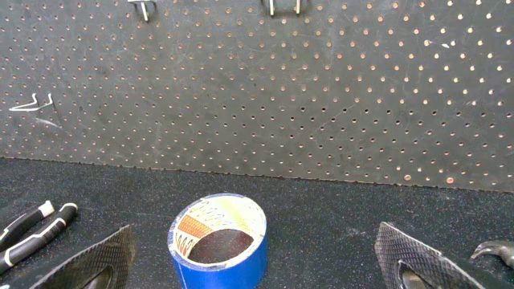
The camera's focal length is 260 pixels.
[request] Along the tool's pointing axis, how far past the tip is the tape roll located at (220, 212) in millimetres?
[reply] About 140 mm along the axis.
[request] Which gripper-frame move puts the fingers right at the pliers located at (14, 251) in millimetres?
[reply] Travel 253 mm to the left, 151 mm down and 110 mm forward.
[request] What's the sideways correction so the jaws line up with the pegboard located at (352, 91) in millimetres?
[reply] 111 mm to the right, roughly.
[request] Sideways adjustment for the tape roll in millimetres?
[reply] 40 mm to the left, roughly.
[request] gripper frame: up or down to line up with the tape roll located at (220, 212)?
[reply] To aim directly at the tape roll located at (220, 212), the end effector must shift, in its own frame, down.
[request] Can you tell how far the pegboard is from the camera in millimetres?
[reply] 314 mm, roughly.
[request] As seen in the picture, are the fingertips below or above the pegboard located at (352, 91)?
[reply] The fingertips appear below the pegboard located at (352, 91) in the picture.
